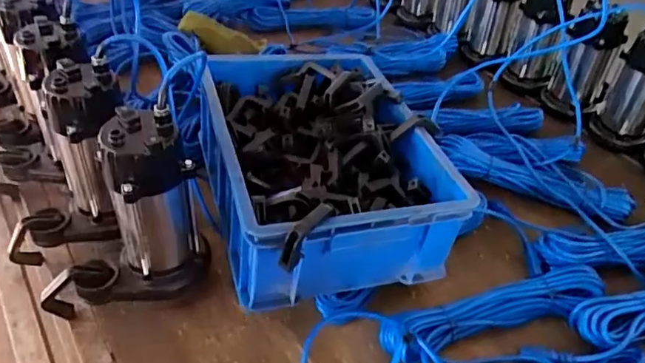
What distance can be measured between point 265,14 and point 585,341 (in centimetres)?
107.5

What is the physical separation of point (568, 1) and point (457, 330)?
32.57 inches

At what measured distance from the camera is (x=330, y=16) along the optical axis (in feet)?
4.87

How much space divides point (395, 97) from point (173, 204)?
0.37 meters

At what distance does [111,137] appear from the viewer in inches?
23.12

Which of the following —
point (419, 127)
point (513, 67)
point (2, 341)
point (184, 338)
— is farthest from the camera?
point (2, 341)

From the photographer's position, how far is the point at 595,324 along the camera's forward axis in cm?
70.7

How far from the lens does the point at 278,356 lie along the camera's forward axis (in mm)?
716

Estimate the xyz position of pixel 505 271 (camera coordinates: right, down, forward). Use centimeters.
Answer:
(29.5, 14.5, 85.8)

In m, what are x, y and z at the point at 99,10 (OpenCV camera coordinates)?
(-0.549, -0.421, 1.320)

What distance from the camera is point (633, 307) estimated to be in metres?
0.72

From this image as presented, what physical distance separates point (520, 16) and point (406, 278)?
0.79m

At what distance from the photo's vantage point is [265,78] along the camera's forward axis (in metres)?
0.89

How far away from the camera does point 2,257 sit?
0.78 meters

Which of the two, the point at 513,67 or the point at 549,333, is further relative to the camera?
the point at 513,67

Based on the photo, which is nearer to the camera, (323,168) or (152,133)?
(152,133)

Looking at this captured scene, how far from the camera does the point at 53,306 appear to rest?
70.2 cm

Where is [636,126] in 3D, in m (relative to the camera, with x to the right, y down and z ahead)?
(0.646, -0.114, 1.092)

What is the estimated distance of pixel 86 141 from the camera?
26.77 inches

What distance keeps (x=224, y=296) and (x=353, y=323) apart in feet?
0.62

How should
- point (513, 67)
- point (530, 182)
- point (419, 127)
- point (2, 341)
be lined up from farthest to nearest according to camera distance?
point (2, 341) > point (513, 67) > point (530, 182) > point (419, 127)

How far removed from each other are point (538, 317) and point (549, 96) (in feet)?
2.16

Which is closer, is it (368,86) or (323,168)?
(323,168)
